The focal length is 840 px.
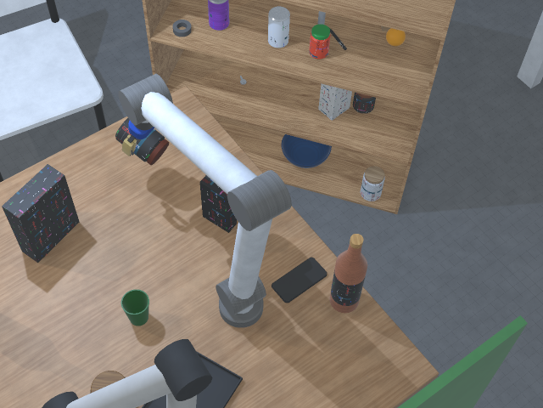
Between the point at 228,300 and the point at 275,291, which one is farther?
the point at 275,291

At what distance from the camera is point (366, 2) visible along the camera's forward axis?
2.369 meters

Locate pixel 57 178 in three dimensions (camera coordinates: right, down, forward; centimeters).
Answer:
(-52.9, -6.4, 207.7)

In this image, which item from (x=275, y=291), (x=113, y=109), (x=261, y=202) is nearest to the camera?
(x=261, y=202)

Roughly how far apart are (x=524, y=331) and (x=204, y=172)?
1.559m

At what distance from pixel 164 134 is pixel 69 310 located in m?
0.601

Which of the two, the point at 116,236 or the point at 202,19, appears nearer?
the point at 116,236

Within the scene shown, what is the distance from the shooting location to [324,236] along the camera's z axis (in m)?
2.990

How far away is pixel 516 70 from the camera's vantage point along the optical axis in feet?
11.311

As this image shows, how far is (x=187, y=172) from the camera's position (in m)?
2.364

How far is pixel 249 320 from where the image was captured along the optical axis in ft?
6.831

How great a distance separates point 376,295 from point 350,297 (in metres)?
0.825

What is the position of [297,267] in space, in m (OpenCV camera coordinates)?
(0.068, 0.165, 2.195)

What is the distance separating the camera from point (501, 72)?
11.280 feet

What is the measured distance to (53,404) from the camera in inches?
57.39

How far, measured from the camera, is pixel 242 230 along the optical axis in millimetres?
1691

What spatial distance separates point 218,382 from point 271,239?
1.392 feet
